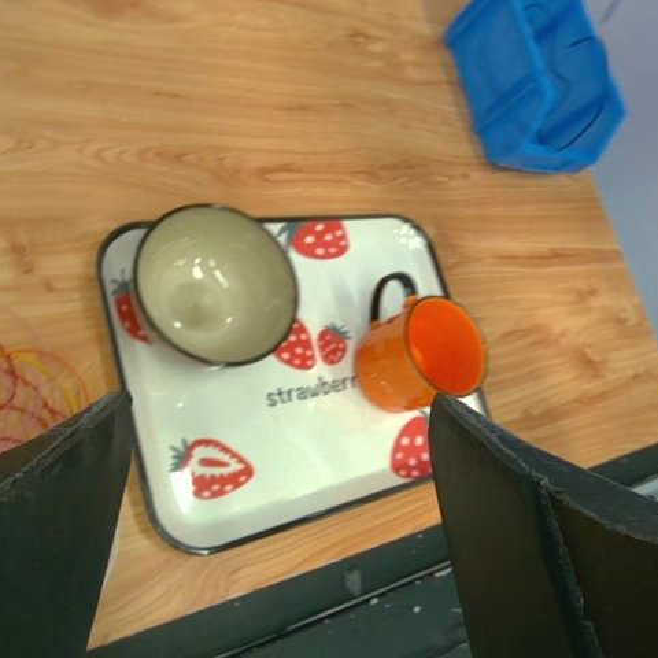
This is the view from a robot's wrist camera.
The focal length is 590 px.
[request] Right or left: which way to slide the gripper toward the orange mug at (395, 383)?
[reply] Right
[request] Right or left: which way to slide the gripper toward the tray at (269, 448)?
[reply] Left
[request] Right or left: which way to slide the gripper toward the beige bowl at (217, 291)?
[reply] Left
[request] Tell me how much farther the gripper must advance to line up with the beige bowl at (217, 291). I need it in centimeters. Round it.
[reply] 26 centimeters
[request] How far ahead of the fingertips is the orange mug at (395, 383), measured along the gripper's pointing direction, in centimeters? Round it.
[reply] 21 centimeters
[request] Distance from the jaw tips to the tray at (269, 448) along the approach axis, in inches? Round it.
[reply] 6 inches
